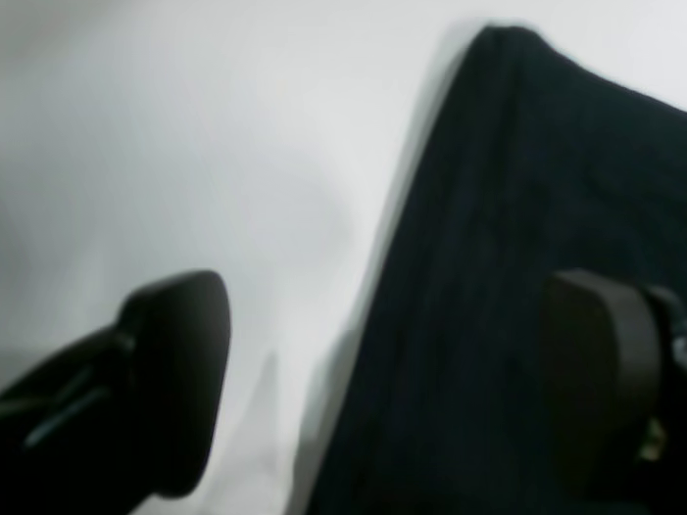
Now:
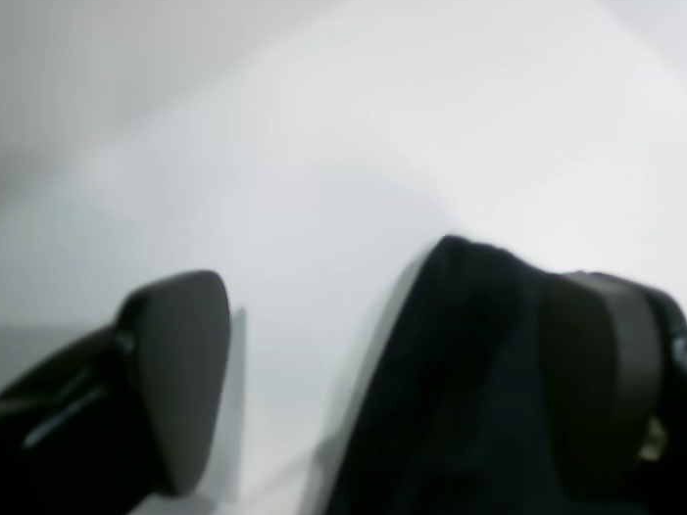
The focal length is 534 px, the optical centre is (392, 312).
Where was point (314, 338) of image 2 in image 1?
[377, 111]
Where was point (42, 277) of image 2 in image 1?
[167, 68]
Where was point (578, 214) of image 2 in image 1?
[582, 18]
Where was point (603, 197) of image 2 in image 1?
[602, 4]
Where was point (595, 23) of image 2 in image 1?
out of view
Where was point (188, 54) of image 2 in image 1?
out of view
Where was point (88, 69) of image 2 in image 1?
out of view
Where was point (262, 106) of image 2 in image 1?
out of view
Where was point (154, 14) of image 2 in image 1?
out of view
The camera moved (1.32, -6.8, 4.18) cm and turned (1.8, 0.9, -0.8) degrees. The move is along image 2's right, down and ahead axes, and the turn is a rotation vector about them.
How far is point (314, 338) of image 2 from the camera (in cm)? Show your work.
Same point in image 1: (377, 111)
Lens distortion: small
With the camera's turn undone = (377, 111) rotated by (-1.8, -0.9, 0.8) degrees = (371, 130)
Shift in y = 130 - 338 = -208 px
Pixels from centre = 130 - 312 = -182 px
Depth = (focal length * move down - pixels from centre * move ahead) / shift = (534 * (-6.8) - (-182) * 4.18) / (-208) = (-3631.2 - (-760.76)) / (-208) = -2870.44 / (-208) = 13.8 cm
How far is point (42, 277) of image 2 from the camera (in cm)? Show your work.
Same point in image 1: (167, 68)
Lens distortion: small
With the camera's turn undone = (167, 68) rotated by (-1.8, -0.9, 0.8) degrees = (164, 83)
Shift in y = 83 - 277 = -194 px
Pixels from centre = 83 - 312 = -229 px
Depth = (focal length * move down - pixels from centre * move ahead) / shift = (534 * (-6.8) - (-229) * 4.18) / (-194) = (-3631.2 - (-957.22)) / (-194) = -2673.98 / (-194) = 13.8 cm
